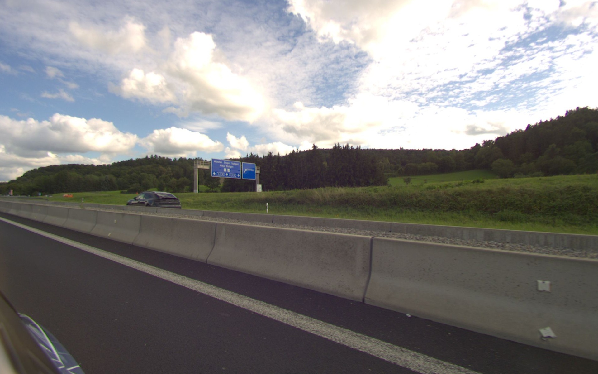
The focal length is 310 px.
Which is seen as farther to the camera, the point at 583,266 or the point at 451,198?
the point at 451,198

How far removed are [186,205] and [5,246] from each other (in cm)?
861

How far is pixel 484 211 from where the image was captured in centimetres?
2027

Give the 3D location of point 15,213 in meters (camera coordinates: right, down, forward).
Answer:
(-18.62, 1.75, 20.76)

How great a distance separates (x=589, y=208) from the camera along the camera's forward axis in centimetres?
1711

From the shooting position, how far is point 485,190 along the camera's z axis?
21.7m

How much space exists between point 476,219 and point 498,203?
1.94 meters

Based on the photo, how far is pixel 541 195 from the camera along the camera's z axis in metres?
19.0

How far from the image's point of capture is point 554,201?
18529 millimetres

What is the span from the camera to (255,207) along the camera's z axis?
3343 centimetres

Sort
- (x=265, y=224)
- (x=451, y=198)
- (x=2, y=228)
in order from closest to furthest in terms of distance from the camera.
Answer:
(x=265, y=224), (x=2, y=228), (x=451, y=198)

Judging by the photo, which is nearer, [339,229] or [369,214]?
[339,229]

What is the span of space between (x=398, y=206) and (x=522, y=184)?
29.1 ft

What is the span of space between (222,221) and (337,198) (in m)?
20.2

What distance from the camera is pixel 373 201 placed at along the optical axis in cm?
2561

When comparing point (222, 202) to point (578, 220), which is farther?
point (222, 202)

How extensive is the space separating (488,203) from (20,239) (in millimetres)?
24002

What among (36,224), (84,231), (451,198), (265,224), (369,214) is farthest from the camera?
(369,214)

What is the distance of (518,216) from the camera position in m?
18.3

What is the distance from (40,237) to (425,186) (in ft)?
90.6

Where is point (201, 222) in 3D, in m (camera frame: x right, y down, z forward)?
(-2.61, 1.01, 8.71)

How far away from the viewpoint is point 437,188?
83.0ft

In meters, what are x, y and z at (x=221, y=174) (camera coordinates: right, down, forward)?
(-16.80, -2.63, 71.67)
